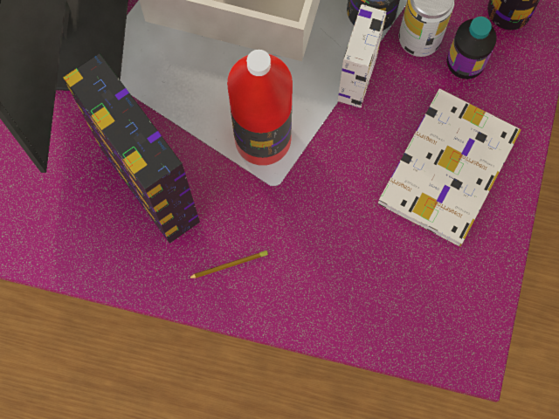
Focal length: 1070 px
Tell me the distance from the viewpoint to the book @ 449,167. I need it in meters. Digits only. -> 1.63
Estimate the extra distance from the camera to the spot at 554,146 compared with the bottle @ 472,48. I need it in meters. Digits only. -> 0.79
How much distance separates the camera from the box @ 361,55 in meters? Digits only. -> 1.52
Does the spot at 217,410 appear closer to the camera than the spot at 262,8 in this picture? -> No.
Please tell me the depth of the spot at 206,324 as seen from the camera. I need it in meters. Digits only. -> 1.59
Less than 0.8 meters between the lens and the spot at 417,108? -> No.
